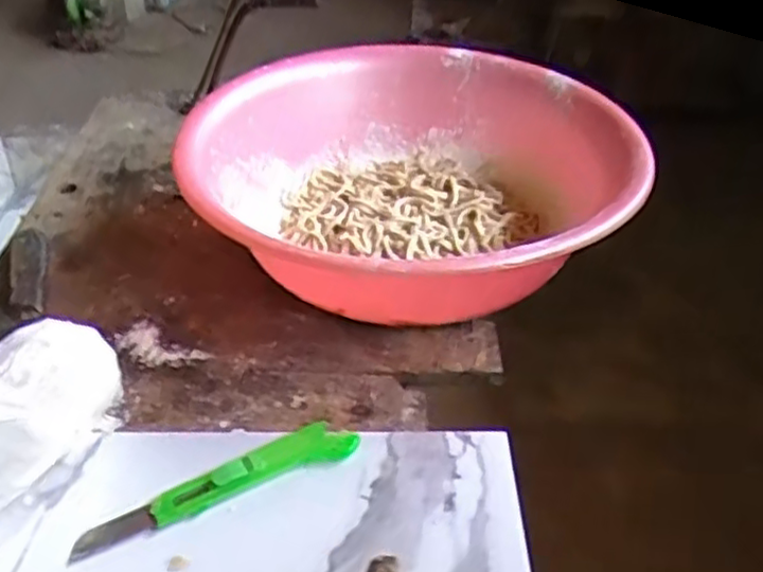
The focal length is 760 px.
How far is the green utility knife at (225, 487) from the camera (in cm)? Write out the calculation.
Edge pixels: (72, 546), (359, 434)
Physical size across the line of sight ≈ 20.5 cm
Apparent size = √((359 − 72)² + (546 − 434)²) = 308 px
Distance = focal length × physical size ÷ apparent size = 760 × 20.5 ÷ 308 = 50.6 cm
